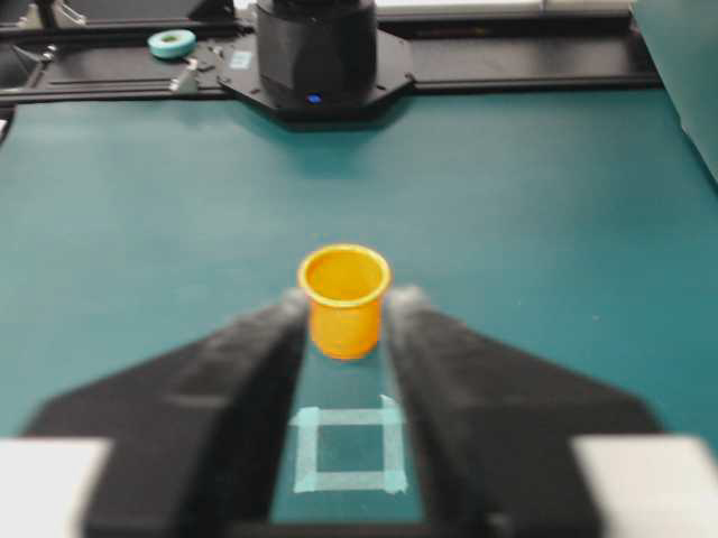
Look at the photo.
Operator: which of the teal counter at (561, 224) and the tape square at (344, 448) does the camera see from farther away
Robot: The teal counter.
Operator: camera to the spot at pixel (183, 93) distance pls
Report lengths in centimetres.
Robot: Roughly 75.5 cm.
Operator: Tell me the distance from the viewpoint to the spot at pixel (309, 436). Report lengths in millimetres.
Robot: Roughly 446 mm.
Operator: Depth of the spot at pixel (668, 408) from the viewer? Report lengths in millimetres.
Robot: Roughly 465 mm.
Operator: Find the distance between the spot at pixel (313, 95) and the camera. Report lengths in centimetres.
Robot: Roughly 71.7 cm.
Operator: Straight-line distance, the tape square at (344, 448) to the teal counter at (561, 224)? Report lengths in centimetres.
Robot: Roughly 28.4 cm.
